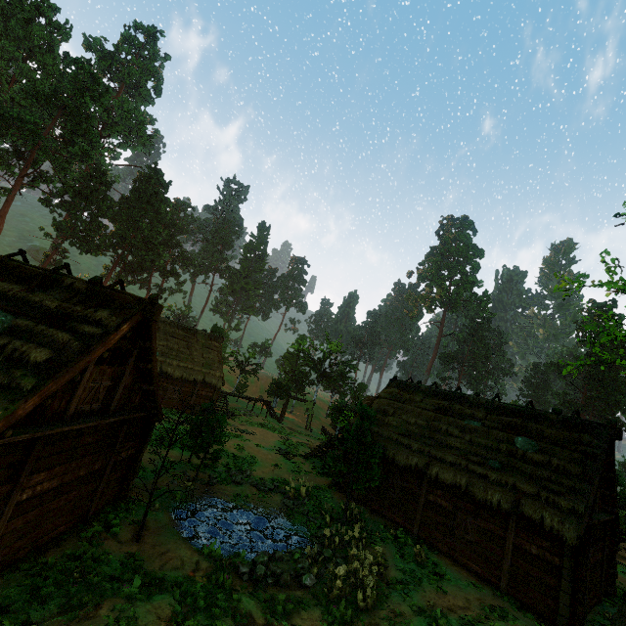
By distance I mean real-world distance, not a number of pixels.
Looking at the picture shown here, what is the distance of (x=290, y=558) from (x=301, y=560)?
522mm

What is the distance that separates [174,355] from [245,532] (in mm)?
18992

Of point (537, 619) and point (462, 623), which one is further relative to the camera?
point (537, 619)

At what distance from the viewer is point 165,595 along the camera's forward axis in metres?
8.60

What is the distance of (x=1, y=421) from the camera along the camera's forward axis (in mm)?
6508

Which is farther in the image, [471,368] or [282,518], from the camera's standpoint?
[471,368]

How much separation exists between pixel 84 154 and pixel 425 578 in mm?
56086

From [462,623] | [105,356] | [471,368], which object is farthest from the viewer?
[471,368]

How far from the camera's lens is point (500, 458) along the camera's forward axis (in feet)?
49.0

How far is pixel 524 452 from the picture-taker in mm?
14922

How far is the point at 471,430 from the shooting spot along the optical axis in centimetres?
1720

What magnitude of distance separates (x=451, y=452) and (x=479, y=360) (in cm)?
5891

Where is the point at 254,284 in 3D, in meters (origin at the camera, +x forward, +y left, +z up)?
(71.56, 13.31, 6.60)

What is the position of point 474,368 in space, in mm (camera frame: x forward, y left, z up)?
(71375, -36914, -12602)

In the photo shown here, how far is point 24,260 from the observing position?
11.2 metres

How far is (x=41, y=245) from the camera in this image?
7669cm

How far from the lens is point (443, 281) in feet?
231

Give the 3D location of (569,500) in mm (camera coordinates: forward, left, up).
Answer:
(12352, -10132, -7392)

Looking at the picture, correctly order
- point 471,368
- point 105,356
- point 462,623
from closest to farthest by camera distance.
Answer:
point 105,356 < point 462,623 < point 471,368

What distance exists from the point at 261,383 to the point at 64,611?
56920 millimetres

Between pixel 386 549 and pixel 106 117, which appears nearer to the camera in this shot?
pixel 386 549

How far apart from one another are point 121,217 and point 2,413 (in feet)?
174

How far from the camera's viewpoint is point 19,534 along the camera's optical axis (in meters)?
8.17
